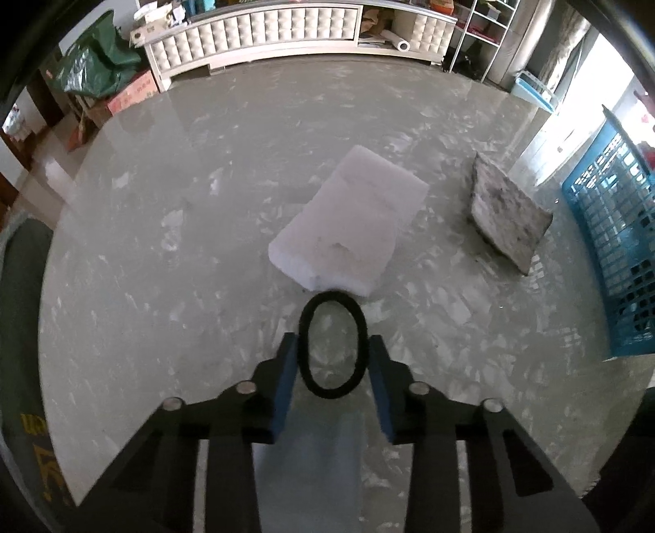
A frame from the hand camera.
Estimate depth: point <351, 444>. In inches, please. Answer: 4.2 inches
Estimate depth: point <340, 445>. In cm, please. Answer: 10.5 centimetres
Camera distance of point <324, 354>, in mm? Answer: 123 millimetres
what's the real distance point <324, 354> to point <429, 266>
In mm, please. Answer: 79 millimetres
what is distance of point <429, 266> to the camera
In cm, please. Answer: 14.1 centimetres
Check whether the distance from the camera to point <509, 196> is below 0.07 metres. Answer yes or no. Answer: No
